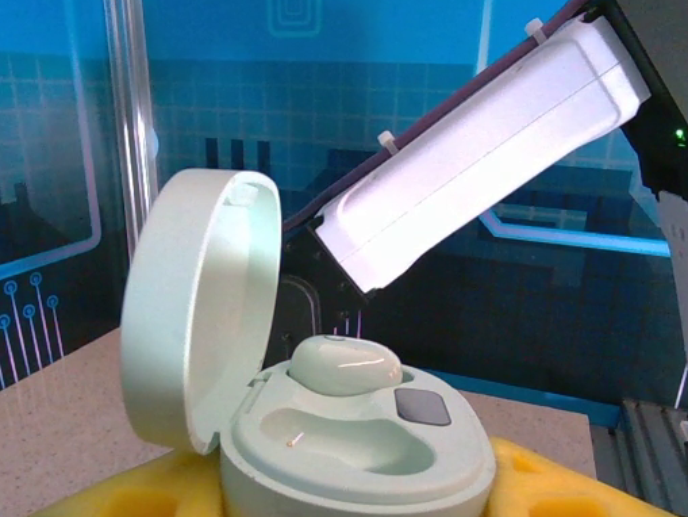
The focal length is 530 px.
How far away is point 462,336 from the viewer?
722 mm

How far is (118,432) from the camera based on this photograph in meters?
0.58

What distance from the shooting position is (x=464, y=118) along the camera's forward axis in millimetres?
275

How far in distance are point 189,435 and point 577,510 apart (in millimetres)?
50

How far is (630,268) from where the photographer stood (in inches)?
24.66

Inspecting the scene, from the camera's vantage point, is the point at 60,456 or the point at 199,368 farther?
the point at 60,456

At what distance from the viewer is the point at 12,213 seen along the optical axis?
649mm

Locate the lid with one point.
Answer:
[193,307]

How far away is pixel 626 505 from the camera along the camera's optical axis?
0.209 feet

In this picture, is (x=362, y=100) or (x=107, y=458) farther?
(x=362, y=100)

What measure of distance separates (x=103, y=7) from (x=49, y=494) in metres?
0.62

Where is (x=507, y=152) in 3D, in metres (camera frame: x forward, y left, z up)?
(0.276, -0.085, 0.055)

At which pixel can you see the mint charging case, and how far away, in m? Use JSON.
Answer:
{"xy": [362, 483], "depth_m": 0.058}

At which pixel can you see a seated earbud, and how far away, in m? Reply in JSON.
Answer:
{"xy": [346, 364], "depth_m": 0.091}

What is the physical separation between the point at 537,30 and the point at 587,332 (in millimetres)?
493

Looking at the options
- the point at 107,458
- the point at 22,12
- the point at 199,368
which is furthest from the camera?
the point at 22,12

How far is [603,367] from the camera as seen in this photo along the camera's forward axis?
2.185 ft

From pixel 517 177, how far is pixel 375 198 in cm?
7.6

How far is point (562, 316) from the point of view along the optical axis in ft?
2.19

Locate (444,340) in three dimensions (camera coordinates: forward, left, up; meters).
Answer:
(0.733, -0.140, -0.115)
